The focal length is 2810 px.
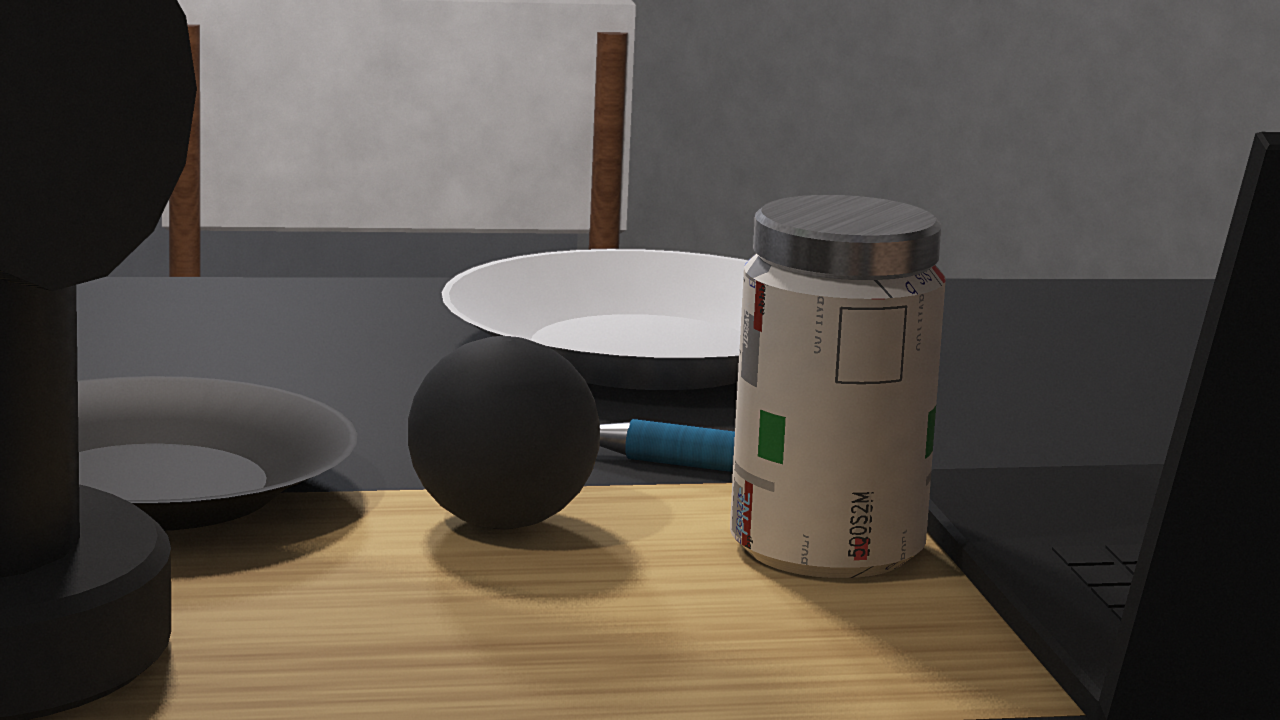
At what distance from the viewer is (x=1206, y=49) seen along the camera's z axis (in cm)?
416.8

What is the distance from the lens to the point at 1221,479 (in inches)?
30.29

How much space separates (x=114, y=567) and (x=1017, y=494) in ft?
1.10

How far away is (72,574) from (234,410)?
234mm

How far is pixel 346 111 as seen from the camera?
98.89 inches

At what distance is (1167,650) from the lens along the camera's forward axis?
0.81m

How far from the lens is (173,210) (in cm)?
250.6

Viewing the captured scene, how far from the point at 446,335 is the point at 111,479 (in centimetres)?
24.4

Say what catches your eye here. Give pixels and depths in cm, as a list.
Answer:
- ball (503,432): 94.0 cm

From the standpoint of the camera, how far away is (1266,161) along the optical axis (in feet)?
2.32

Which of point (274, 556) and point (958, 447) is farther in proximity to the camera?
point (958, 447)

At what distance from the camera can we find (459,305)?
46.40 inches

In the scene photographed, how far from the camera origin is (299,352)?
3.865ft

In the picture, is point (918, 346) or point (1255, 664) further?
point (918, 346)

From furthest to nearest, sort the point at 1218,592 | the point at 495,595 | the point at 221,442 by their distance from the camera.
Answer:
the point at 221,442 > the point at 495,595 > the point at 1218,592

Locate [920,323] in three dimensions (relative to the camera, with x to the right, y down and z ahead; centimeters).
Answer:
(9.2, -1.2, 92.4)

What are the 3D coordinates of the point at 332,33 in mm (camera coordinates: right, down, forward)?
(-272, -289, 2490)

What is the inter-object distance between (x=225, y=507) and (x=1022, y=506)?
10.91 inches
